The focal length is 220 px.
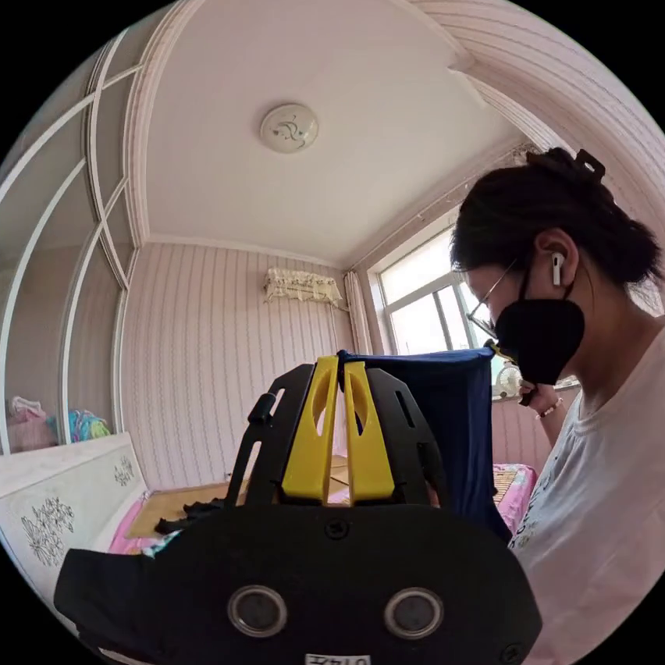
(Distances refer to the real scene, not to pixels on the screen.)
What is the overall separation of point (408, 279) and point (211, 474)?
3.473m

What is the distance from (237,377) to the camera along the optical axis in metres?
2.281

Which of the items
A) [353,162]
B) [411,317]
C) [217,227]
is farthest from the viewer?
[411,317]

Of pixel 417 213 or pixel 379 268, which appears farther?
pixel 379 268

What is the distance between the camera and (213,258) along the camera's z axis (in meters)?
2.497

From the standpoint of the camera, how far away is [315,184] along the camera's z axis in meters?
2.110

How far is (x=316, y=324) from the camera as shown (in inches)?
118.00

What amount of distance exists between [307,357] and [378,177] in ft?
7.553

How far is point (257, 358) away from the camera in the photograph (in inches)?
96.85

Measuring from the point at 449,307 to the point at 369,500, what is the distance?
2.771 meters

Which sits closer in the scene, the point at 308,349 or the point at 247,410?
the point at 247,410

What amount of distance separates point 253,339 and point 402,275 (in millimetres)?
2238

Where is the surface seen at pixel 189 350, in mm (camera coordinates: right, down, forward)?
(-1548, 153, 2088)

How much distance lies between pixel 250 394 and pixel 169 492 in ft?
4.472

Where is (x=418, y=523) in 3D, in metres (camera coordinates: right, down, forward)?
(0.022, 0.048, 0.040)

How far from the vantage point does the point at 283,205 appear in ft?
7.558

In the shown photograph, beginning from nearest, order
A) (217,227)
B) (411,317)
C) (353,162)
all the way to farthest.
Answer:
(353,162) → (217,227) → (411,317)

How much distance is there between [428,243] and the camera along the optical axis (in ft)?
8.726

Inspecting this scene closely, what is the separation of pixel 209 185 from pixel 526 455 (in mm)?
4005

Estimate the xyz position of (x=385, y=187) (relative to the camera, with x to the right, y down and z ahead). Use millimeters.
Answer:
(580, -1703, 2226)

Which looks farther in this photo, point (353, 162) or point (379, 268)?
point (379, 268)

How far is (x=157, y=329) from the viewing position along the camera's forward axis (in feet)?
6.428

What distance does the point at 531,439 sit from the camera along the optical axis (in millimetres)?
1248
